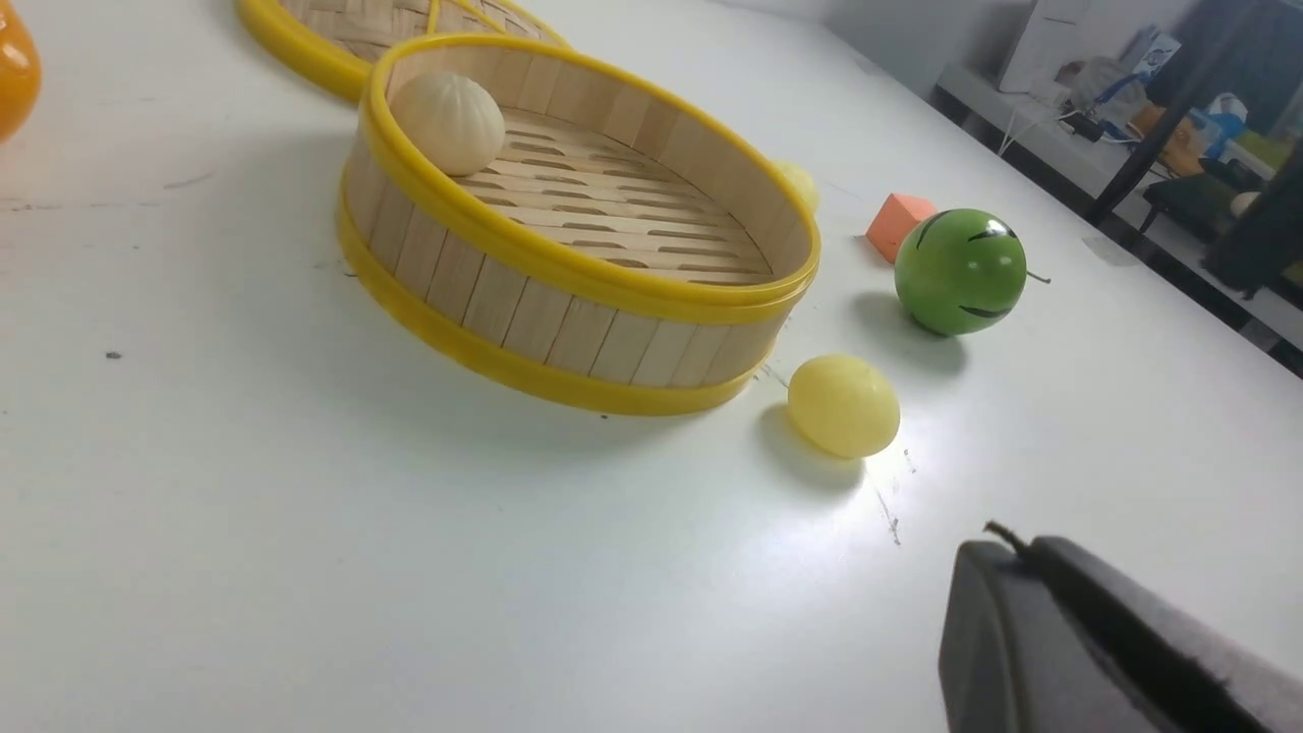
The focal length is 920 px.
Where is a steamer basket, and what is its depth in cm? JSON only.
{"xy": [595, 268], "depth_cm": 34.7}
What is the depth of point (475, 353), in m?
0.37
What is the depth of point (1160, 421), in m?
0.63
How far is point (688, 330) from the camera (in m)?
0.38
